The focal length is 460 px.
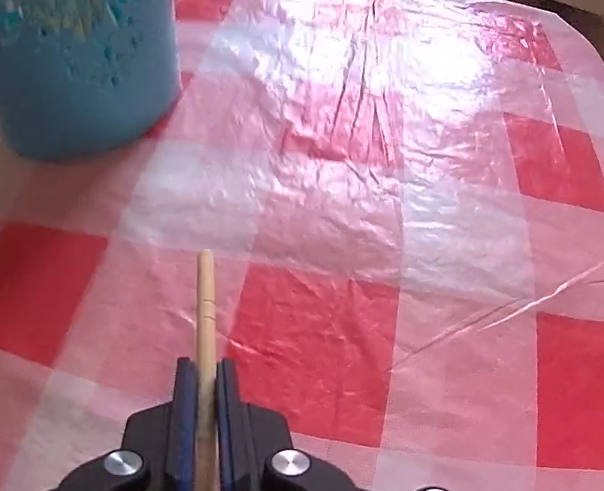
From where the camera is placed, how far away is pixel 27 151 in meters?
0.189

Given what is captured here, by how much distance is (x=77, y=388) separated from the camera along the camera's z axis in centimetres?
13.5

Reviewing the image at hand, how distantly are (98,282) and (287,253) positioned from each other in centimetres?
7.1

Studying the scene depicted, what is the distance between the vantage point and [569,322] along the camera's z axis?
0.512ft

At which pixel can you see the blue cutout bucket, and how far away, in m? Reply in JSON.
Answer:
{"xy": [44, 4], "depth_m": 0.126}

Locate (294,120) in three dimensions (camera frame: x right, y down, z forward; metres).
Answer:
(-0.002, -0.058, 0.212)

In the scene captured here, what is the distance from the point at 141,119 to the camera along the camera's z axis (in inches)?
7.86

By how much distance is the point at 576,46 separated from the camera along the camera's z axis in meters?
0.268

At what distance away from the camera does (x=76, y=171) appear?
0.191m

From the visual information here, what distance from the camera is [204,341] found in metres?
0.132

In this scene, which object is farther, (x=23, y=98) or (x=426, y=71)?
(x=426, y=71)

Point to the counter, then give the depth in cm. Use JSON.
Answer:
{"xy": [430, 150], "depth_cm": 20.4}

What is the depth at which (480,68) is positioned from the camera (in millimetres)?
245

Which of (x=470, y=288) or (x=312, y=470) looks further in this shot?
(x=470, y=288)

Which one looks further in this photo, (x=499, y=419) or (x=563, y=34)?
(x=563, y=34)

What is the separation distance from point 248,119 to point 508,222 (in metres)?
0.126

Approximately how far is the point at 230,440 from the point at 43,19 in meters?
0.148

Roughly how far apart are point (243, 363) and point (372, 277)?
2.18 inches

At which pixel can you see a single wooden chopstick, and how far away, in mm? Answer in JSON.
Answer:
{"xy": [205, 298], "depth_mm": 143}

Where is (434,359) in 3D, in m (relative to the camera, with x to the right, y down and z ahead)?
(0.046, 0.037, 0.148)
